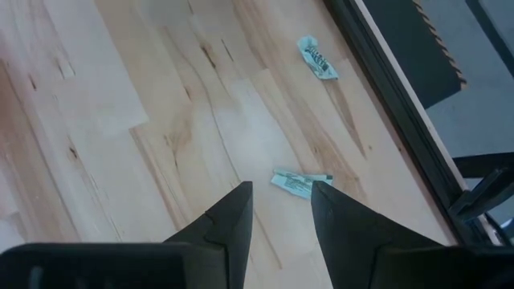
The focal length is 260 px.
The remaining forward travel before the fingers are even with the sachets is 0.124 meters.
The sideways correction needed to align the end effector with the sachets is 0.031 meters right.
